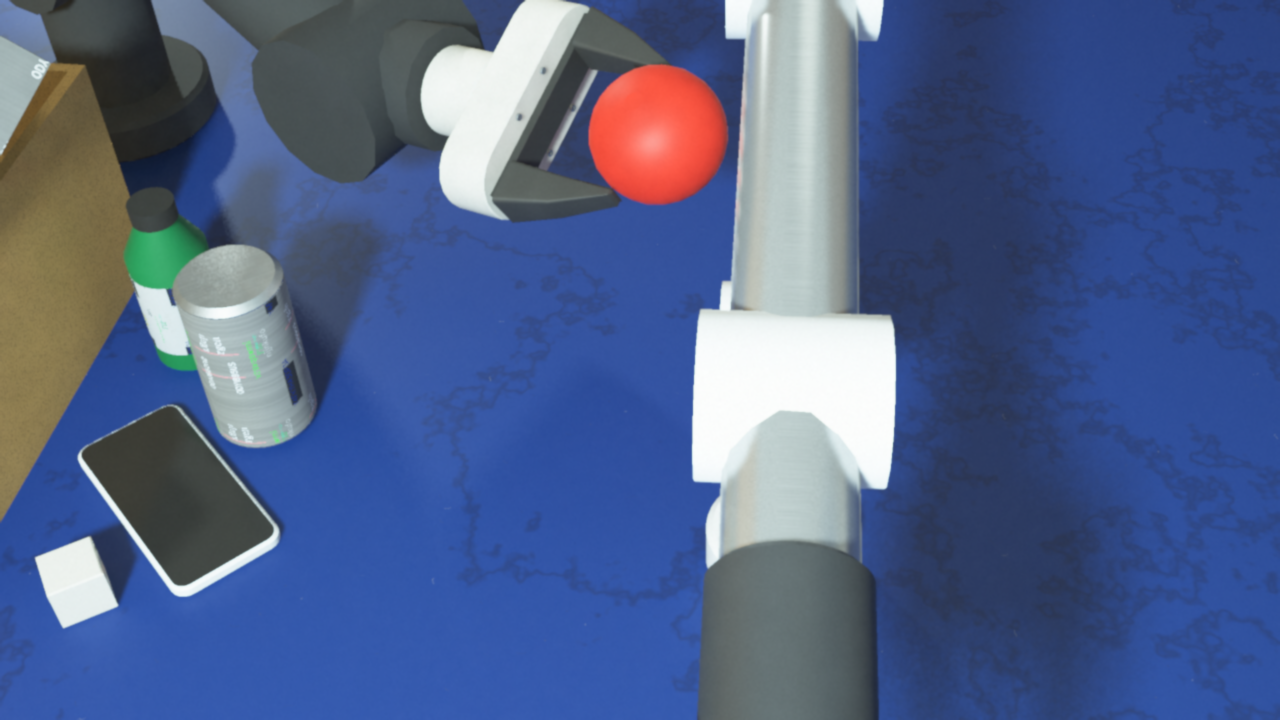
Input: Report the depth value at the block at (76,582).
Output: 86.0 cm
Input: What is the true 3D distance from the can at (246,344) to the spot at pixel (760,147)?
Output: 43.2 cm
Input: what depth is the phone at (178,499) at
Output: 93.3 cm
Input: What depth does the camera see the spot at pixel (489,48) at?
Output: 129.6 cm
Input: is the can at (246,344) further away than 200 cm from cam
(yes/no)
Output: No
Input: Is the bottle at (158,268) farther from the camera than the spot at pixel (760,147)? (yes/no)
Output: Yes
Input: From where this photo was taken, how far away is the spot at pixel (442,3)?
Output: 100.7 cm
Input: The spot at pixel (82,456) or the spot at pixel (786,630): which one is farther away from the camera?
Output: The spot at pixel (82,456)
